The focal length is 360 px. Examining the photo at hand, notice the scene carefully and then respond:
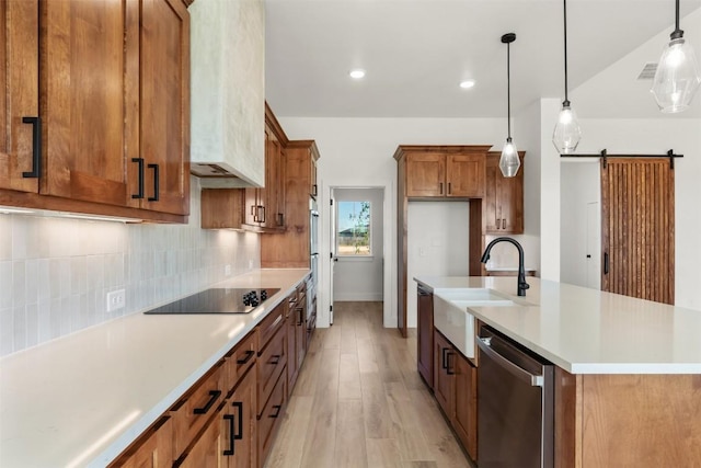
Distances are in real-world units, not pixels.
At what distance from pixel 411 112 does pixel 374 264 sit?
336cm

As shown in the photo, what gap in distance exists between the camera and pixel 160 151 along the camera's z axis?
142cm

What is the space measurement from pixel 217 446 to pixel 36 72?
1233 mm

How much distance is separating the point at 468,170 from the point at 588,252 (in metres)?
2.42

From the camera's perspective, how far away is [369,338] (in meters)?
4.67

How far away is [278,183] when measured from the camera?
13.1 feet

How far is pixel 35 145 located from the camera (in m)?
0.83

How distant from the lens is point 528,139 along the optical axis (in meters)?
4.80

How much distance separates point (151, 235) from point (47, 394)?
1202 mm

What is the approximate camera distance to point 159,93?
55.7 inches

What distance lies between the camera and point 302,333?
3.47 metres

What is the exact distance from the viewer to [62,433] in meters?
0.72

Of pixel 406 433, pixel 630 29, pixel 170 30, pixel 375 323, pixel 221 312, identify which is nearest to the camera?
pixel 170 30

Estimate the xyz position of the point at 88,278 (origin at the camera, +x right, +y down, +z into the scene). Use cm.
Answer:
(-108, 18, 149)

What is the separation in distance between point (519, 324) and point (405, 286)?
3.17 metres

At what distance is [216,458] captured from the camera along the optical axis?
1.26m

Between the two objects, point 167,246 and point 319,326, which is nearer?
point 167,246

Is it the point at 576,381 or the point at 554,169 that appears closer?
the point at 576,381

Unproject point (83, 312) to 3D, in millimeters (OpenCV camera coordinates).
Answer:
(-1081, 320, 1467)

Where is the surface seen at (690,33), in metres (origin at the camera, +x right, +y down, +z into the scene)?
(2.96, -1.74, 3.15)

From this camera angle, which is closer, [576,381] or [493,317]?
[576,381]

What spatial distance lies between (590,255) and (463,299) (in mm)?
3822

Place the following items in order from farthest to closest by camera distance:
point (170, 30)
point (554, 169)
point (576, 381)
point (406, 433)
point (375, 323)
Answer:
point (375, 323) > point (554, 169) > point (406, 433) > point (170, 30) > point (576, 381)
